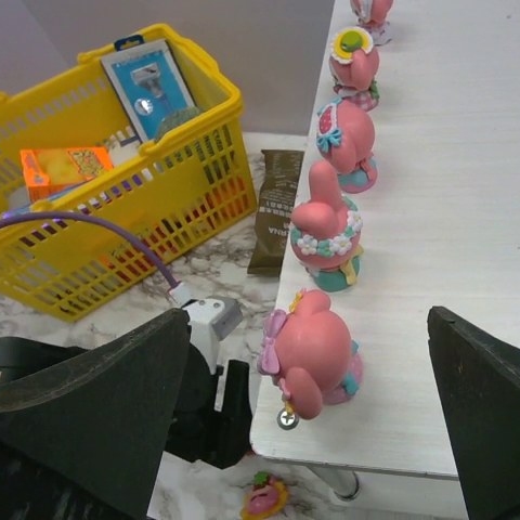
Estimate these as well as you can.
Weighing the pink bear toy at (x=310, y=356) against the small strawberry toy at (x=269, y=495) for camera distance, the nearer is the pink bear toy.
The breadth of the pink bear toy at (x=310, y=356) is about four centimetres.
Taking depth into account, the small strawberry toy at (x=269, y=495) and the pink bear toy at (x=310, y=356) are thirty-seven centimetres apart.
